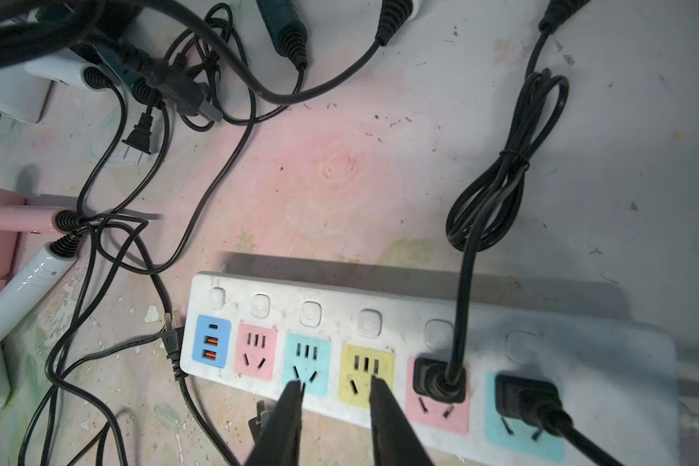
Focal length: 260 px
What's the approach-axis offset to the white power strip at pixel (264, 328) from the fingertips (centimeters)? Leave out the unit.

8.5

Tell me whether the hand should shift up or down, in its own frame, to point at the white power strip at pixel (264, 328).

down

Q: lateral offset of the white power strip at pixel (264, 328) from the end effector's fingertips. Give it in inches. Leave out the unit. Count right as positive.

-1.9

